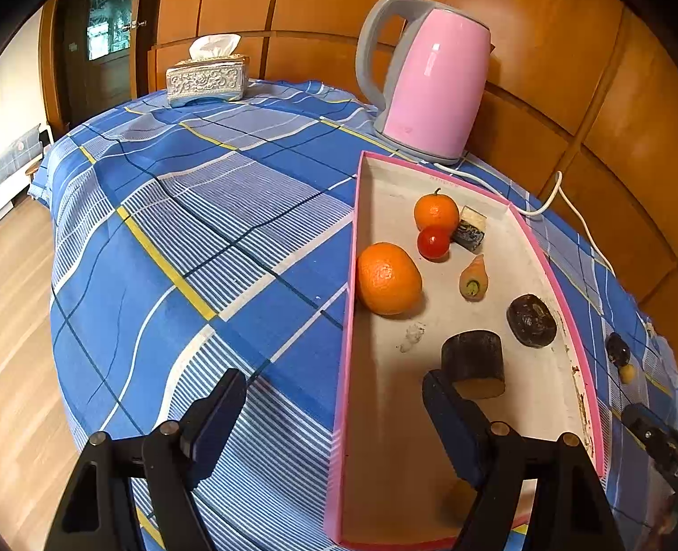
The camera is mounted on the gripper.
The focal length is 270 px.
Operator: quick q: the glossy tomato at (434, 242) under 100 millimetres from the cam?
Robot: no
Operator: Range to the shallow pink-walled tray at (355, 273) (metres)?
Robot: Roughly 0.146 metres.
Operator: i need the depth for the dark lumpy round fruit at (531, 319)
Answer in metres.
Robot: Its depth is about 0.158 metres.
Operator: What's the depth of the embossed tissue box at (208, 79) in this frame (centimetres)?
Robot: Estimated at 39.7 centimetres.
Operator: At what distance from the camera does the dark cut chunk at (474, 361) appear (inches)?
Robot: Maybe 4.7 inches.
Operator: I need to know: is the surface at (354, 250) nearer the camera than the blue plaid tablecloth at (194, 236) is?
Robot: yes
